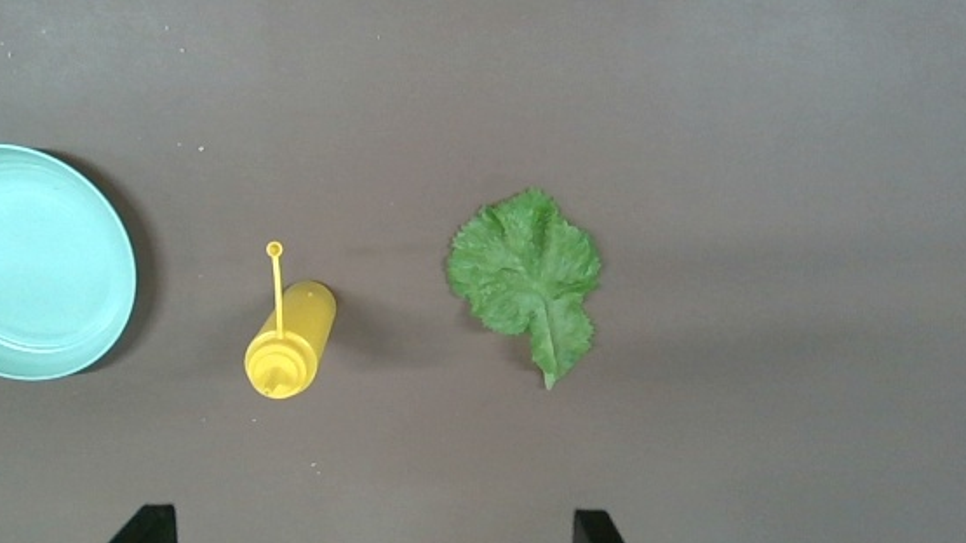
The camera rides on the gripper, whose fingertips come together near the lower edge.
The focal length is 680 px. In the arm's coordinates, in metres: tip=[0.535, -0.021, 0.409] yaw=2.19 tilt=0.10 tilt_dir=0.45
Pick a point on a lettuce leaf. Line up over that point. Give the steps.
Lettuce leaf: at (523, 267)
Going straight down, the gripper lands at: (416, 244)
Error right in the image ≈ 0.088 m
Error up in the image ≈ -0.017 m
Image right, in the arm's axes = (cos(yaw), sin(yaw)) = (cos(2.19), sin(2.19)) = (-0.580, 0.814)
Image up, in the arm's axes = (-sin(yaw), cos(yaw)) = (-0.814, -0.580)
Move = error right · image right + error up · image up = 0.088 · (-0.580, 0.814) + (-0.017) · (-0.814, -0.580) = (-0.037, 0.081) m
Goal = tip + move = (0.535, -0.021) + (-0.037, 0.081) = (0.498, 0.060) m
Distance to move = √((-0.037)² + 0.081²) = 0.089 m
Lined up to begin with (within 0.02 m)? 0.089 ≥ 0.02, so no
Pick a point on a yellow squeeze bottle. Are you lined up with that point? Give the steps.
Yellow squeeze bottle: at (288, 347)
Going straight down, the gripper lands at: (416, 244)
Error right in the image ≈ -0.080 m
Error up in the image ≈ -0.042 m
Image right, in the arm's axes = (cos(yaw), sin(yaw)) = (cos(2.19), sin(2.19)) = (-0.580, 0.814)
Image up, in the arm's axes = (-sin(yaw), cos(yaw)) = (-0.814, -0.580)
Move = error right · image right + error up · image up = -0.080 · (-0.580, 0.814) + (-0.042) · (-0.814, -0.580) = (0.081, -0.041) m
Goal = tip + move = (0.535, -0.021) + (0.081, -0.041) = (0.616, -0.062) m
Distance to move = √(0.081² + (-0.041)²) = 0.091 m
Lined up (within 0.02 m)? 0.091 ≥ 0.02, so no
